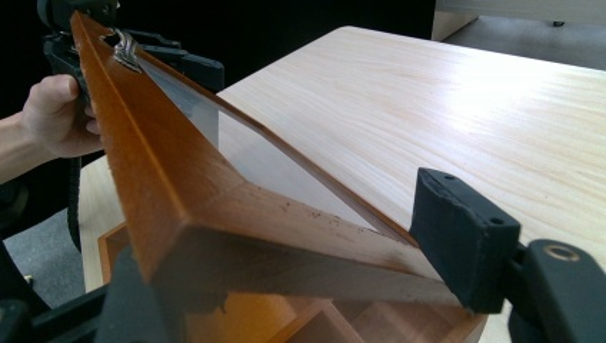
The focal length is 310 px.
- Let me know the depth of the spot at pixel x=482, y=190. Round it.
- Close to 29 cm.
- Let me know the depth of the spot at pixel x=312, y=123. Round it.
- Close to 44 cm.
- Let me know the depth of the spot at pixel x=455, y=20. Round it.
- Close to 181 cm.
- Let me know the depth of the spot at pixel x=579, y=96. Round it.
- Close to 35 cm.
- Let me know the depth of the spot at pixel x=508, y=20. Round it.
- Close to 185 cm.
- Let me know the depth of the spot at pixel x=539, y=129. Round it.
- Close to 32 cm.
